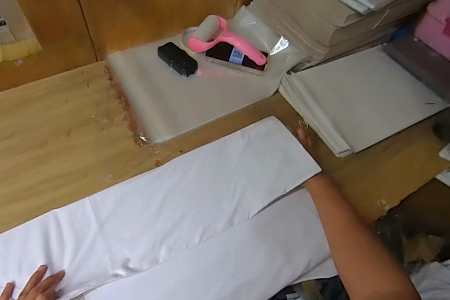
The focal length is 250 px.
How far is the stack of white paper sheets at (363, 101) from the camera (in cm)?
59.0
